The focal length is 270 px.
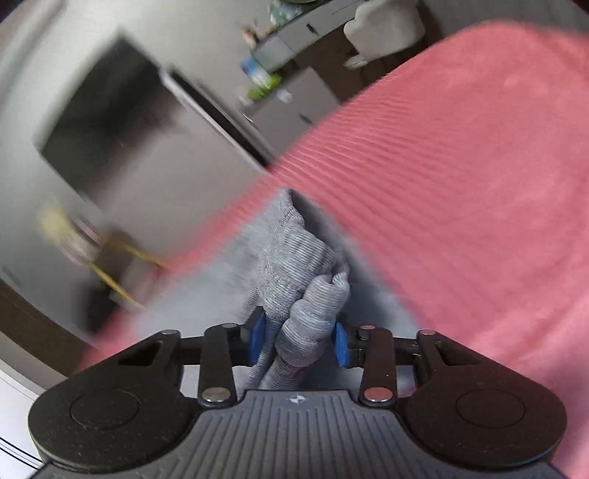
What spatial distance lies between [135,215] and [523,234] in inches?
84.42

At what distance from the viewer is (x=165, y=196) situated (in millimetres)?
1781

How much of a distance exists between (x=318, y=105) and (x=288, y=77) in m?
0.229

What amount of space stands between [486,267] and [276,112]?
53.53 inches

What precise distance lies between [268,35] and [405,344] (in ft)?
5.114

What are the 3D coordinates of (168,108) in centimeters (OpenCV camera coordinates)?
(-86.6, -95.5, 150.0)

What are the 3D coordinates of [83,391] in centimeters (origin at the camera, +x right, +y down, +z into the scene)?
(-5.2, 3.4, 4.4)

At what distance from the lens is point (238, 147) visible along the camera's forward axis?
151.8cm

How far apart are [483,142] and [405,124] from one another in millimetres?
129

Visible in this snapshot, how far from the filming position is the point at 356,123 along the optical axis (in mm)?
410

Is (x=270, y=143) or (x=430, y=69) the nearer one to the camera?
(x=430, y=69)

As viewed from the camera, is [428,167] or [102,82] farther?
[102,82]

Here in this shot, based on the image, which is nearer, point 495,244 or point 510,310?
point 510,310

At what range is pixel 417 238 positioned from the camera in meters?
0.220

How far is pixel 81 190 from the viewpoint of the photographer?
1.472m

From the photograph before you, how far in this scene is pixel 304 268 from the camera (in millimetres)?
138

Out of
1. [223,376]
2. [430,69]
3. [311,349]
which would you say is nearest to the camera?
[223,376]

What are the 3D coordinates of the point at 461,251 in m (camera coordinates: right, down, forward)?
(0.128, 0.000, 0.185)

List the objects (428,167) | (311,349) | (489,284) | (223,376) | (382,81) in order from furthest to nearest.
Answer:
1. (382,81)
2. (428,167)
3. (489,284)
4. (311,349)
5. (223,376)

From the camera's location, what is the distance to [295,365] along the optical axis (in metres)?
0.128

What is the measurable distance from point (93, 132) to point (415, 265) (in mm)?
2020

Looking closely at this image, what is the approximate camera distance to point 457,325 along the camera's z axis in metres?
0.157

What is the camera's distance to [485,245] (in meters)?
0.173
